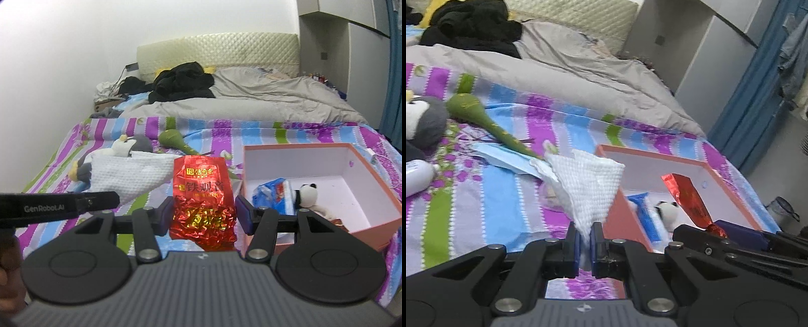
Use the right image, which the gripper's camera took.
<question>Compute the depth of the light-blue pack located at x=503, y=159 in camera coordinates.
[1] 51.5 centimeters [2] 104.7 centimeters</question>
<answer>1</answer>
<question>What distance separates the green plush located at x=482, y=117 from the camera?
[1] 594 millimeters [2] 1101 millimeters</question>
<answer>1</answer>
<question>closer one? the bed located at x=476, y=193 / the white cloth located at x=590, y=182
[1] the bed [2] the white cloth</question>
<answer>2</answer>
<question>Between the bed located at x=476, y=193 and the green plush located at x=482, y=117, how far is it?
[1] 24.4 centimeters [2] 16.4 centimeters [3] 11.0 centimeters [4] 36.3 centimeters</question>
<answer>1</answer>
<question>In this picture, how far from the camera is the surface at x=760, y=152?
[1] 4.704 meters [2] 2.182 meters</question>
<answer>2</answer>
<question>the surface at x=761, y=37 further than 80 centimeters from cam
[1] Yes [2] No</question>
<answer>1</answer>
